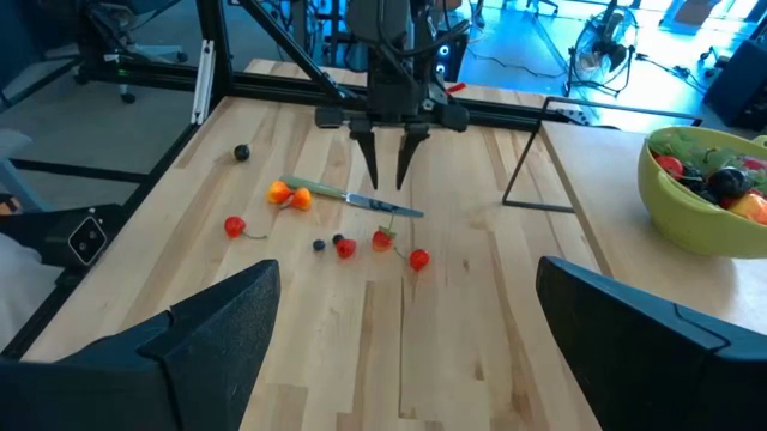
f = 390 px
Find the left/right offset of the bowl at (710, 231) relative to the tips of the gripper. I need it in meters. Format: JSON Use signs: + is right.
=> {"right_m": 0.245}
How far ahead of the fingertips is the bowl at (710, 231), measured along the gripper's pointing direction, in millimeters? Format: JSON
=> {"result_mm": 181}
